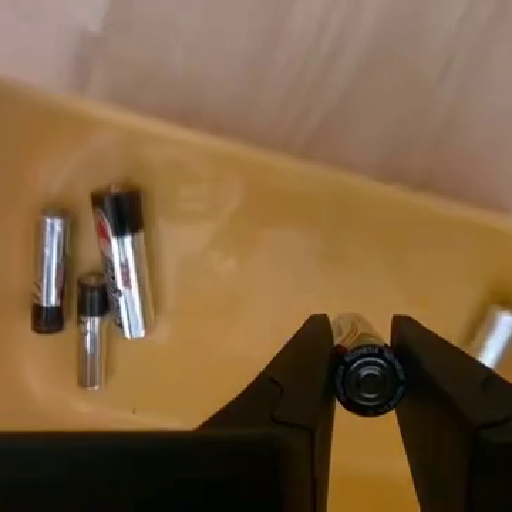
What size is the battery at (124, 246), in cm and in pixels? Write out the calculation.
Real size ≈ 5.6 cm
Edges: (114, 185), (139, 338)
Apparent size = √((139 - 114)² + (338 - 185)²) = 155 px
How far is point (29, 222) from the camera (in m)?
0.15
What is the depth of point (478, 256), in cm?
17.1
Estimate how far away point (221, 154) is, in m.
0.15
